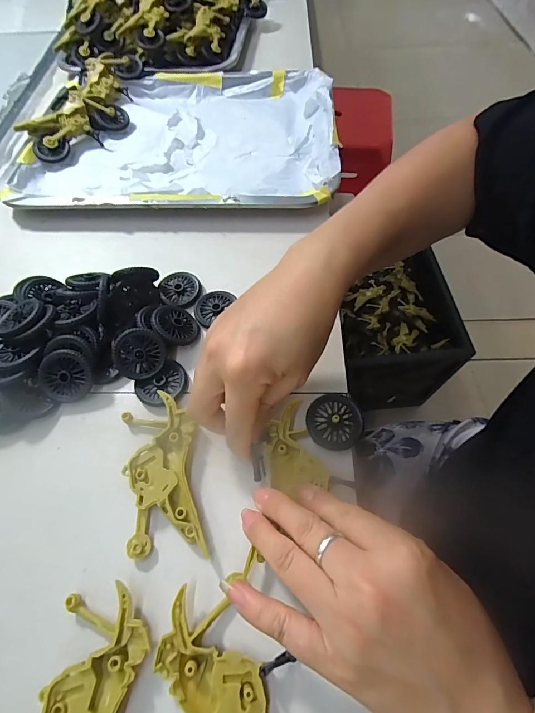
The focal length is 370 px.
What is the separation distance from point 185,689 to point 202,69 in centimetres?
63.3

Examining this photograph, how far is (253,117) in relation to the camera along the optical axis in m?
0.449

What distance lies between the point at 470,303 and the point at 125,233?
1.191 metres

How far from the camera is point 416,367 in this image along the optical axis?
33.81 inches

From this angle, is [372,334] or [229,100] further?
[372,334]

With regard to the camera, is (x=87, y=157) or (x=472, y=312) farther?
(x=472, y=312)

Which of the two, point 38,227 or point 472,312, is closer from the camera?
point 38,227

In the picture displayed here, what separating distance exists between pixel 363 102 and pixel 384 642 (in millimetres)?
1232

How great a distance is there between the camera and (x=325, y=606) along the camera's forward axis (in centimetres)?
16.5

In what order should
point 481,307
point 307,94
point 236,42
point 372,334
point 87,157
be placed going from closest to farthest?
1. point 87,157
2. point 307,94
3. point 236,42
4. point 372,334
5. point 481,307

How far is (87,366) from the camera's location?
0.875 ft

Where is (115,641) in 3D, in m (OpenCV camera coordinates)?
(-0.079, 0.147, 0.195)

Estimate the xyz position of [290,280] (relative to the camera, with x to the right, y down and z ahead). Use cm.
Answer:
(1.3, -4.5, 21.2)

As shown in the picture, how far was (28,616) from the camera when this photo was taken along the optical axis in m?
0.212

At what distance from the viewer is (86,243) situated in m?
0.364

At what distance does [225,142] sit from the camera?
0.432 m

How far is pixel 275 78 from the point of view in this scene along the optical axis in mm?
463

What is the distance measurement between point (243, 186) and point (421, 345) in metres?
0.675

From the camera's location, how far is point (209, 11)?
0.518m

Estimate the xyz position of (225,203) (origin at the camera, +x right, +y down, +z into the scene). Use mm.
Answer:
(-40, -148, 348)

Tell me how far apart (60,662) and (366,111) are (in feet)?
4.090

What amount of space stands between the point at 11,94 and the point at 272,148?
411 mm

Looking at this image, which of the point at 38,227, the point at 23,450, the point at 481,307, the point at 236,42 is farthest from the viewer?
the point at 481,307
